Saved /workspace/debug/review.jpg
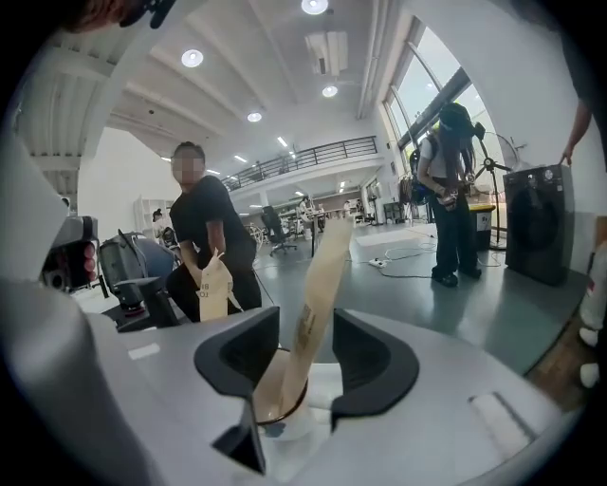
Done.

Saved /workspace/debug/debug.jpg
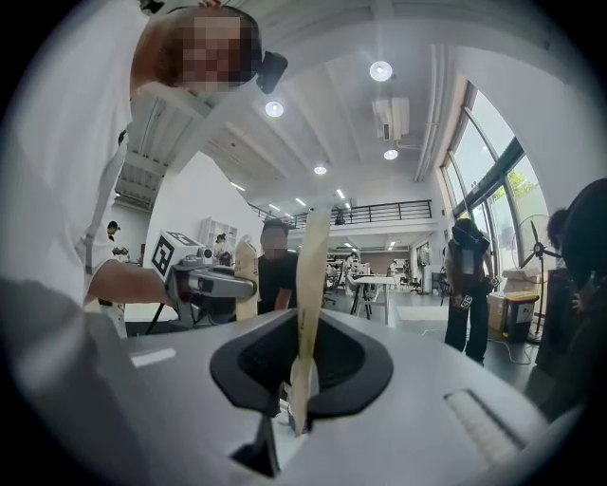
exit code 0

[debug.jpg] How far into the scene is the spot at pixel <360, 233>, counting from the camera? 5.84 metres
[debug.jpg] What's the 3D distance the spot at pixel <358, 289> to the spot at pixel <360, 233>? 3.98 metres
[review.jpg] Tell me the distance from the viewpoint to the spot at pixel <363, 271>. 1.50 metres
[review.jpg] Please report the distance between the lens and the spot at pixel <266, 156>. 6.48 metres
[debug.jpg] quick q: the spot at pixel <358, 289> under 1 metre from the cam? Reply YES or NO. NO
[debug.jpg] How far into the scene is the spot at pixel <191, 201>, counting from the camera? 2.86 metres
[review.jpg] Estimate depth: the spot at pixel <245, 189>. 6.26 metres
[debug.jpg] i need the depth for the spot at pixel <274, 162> 6.06 metres
